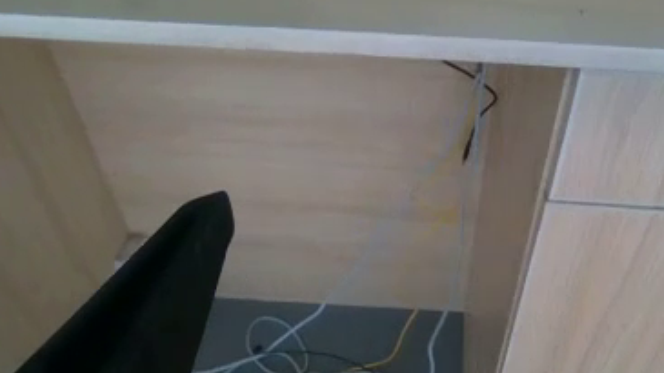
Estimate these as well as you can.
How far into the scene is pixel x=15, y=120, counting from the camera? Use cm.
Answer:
100.5 centimetres
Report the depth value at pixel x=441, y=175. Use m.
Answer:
1.107 metres
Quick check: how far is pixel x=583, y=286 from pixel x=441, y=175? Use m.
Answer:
0.559 metres
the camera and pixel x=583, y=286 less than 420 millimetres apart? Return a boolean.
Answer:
false
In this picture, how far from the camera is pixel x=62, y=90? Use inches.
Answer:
43.4 inches
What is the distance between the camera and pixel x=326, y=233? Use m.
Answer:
1.256 metres
